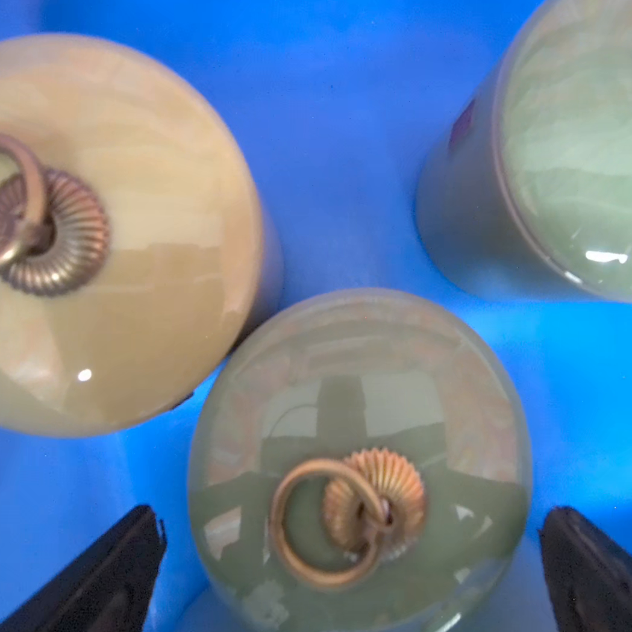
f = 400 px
(1) If the green-glazed tea canister at 357,477 and the cream canister at 56,233 are sorted by x with reverse=True, which ends up last, the green-glazed tea canister at 357,477 or the cream canister at 56,233? Format: JSON
Solution: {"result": "the cream canister"}
(2) If the image is rotated 180 degrees, which side of the cream canister at 56,233 does the green-glazed tea canister at 357,477 end up on: left or right? Format: JSON
Solution: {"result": "left"}
